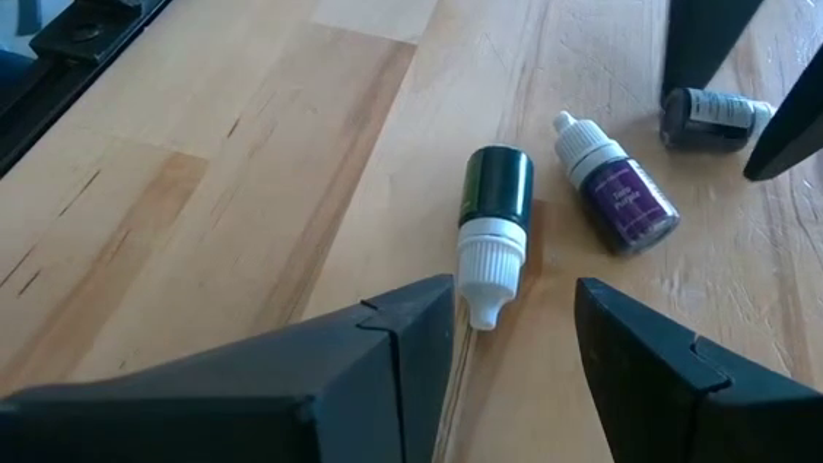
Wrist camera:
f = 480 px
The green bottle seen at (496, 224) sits 2 cm from the gripper's fingertips.
